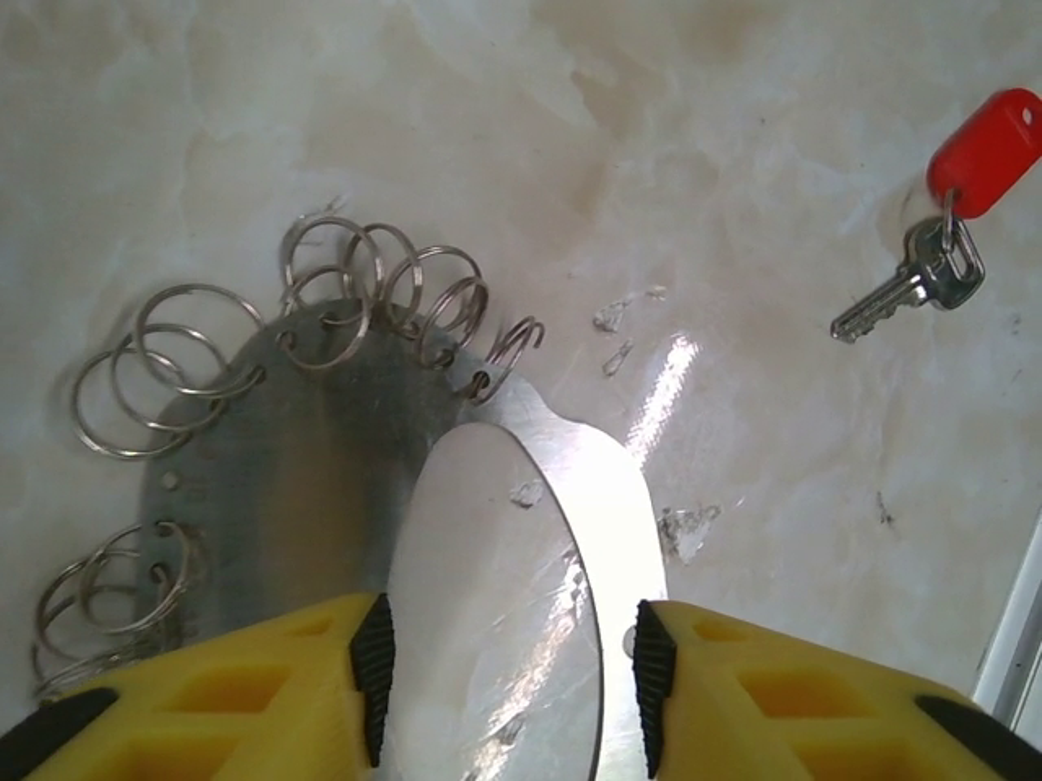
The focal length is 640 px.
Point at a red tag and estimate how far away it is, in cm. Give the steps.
Pixel: (993, 150)
Endpoints: (963, 125), (1017, 179)
Span in the image = sqrt((1017 - 963)^2 + (179 - 125)^2) = 76 px
Physical span ≈ 2.2 cm
Distance = focal length * physical span / span in the image = 640 * 2.2 / 76 = 18.5 cm
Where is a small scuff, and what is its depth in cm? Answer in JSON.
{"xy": [612, 365], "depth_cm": 15.7}
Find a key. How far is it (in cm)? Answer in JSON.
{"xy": [932, 275], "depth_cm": 17.7}
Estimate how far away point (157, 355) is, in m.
0.13
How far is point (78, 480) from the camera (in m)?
0.13
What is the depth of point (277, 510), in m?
0.14
